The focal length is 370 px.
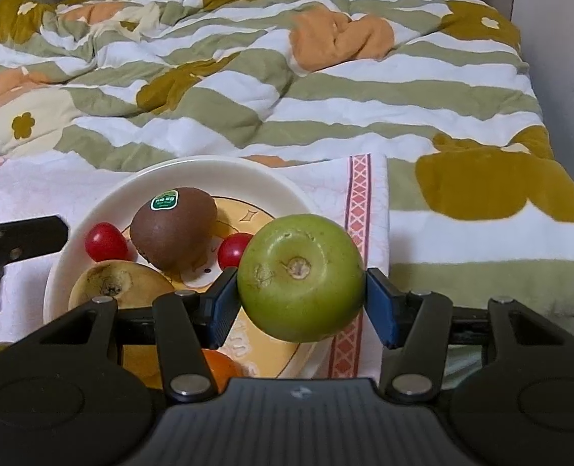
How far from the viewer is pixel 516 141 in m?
0.465

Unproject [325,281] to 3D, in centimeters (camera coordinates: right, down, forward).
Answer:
(1.3, 1.6, 12.3)

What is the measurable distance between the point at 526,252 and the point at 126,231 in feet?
1.234

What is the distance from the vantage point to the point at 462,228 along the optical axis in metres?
0.374

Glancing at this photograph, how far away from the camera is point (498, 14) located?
0.740m

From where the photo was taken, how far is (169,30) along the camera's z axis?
847 mm

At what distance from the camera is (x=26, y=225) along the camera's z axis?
0.470ft

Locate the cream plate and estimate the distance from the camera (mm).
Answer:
(194, 173), 276 mm

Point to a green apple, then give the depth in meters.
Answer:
(301,277), 0.126 meters

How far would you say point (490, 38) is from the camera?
0.668 m

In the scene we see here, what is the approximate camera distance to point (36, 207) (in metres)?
0.314

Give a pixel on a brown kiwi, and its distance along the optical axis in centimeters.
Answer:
(172, 225), 23.3 centimeters

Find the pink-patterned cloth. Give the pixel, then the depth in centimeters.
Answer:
(26,188), 33.5 centimeters

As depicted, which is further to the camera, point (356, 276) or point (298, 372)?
point (298, 372)

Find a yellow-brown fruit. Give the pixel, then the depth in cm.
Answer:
(112,282), 19.2 cm

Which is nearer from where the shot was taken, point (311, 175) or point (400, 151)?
point (311, 175)

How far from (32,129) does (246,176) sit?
27.26 inches

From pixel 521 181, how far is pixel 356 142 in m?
0.233

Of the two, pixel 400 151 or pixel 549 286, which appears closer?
pixel 549 286

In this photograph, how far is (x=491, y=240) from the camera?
1.160ft

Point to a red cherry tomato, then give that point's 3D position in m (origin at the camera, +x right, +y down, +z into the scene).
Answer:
(106, 240), at (-0.129, 0.008, 0.248)

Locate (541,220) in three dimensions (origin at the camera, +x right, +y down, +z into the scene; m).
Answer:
(0.268, -0.006, 0.334)

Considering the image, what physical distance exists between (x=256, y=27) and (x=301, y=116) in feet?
1.049
